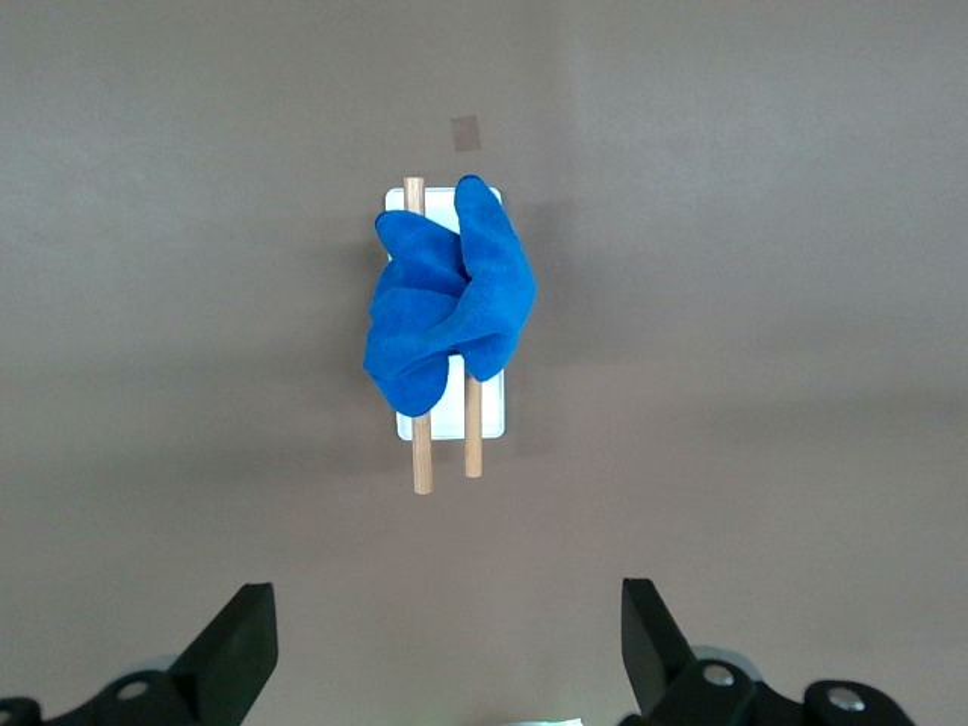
How far is the blue towel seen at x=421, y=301 from the end effector fingertips?
Options: 17.0 centimeters | 10.7 centimeters | 26.8 centimeters
26.8 centimeters

